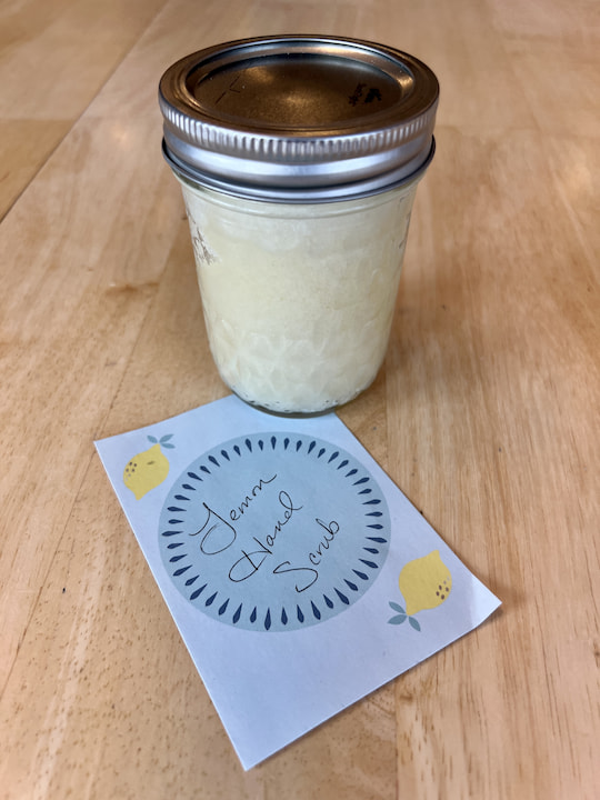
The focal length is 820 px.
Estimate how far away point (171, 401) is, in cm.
28.9
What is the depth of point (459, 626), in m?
0.225
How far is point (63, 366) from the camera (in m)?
0.298
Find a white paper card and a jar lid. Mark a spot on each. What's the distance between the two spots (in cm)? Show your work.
White paper card: pixel (286, 563), depth ~ 23.8 cm
Jar lid: pixel (299, 118), depth ~ 22.5 cm
Difference across the image ~ 12.4 cm
Depth difference = 23.8 - 22.5 = 1.3 cm
Straight-line distance = sqrt(difference across the image**2 + depth difference**2) = sqrt(12.4**2 + 1.3**2) = 12.5 cm
